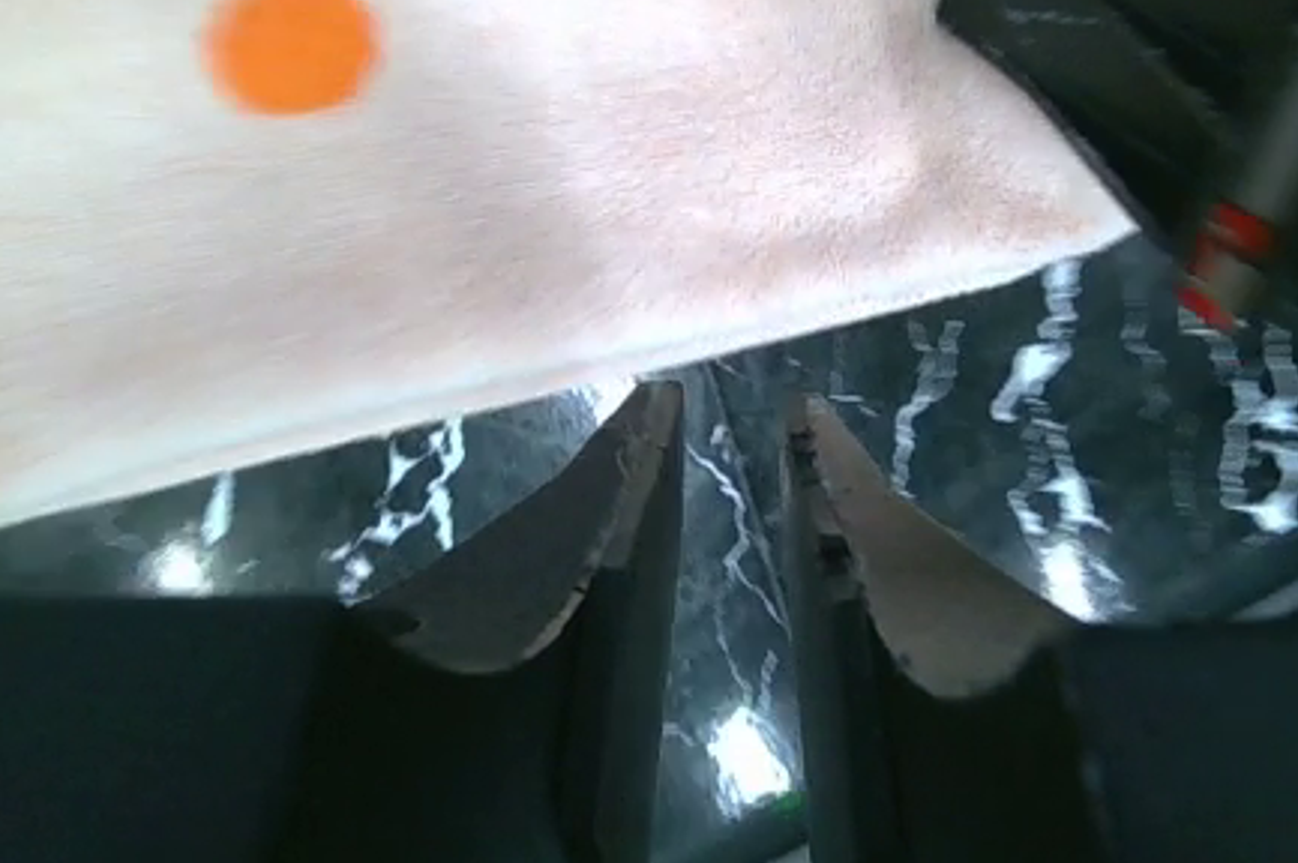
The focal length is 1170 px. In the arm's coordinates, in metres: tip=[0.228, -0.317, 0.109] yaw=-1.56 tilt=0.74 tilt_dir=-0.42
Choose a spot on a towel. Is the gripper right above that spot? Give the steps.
Towel: at (385, 31)
Going straight down, the gripper lands at: (573, 284)
Error right in the picture: about -0.033 m
Error up in the picture: about 0.048 m
Picture right, in the arm's axes = (cos(yaw), sin(yaw)) = (cos(-1.56), sin(-1.56)) = (0.011, -1.000)
Picture up, in the arm's axes = (-sin(yaw), cos(yaw)) = (1.000, 0.011)
Move = error right * picture right + error up * picture up = -0.033 * (0.011, -1.000) + 0.048 * (1.000, 0.011) = (0.048, 0.034) m
Goal = tip + move = (0.228, -0.317) + (0.048, 0.034) = (0.276, -0.283) m
Distance to move = sqrt(0.048^2 + 0.034^2) = 0.059 m
Lined up (within 0.02 m)? 0.059 >= 0.02, so no
